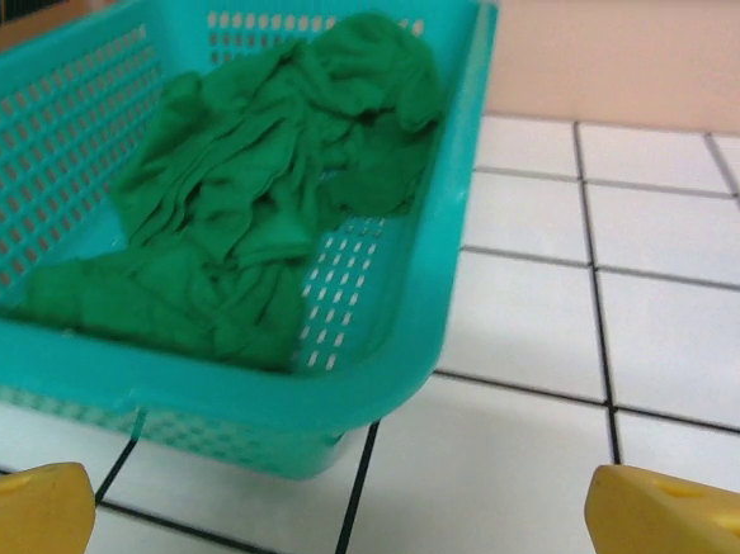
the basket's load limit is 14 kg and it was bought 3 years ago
Operator: to point at the crumpled dark green t-shirt @ (259, 190) how must the gripper move in left right and up down
Robot: 0.039 meters left, 0.011 meters up
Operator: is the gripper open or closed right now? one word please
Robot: open
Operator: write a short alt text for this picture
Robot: a teal plastic basket with crumpled green fabric inside, sitting on white tiles with dark grout.
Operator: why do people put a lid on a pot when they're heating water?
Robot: it keeps the heat and steam in, so the water boils faster.
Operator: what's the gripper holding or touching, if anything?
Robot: nothing that i can see
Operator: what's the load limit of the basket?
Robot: 14 kg
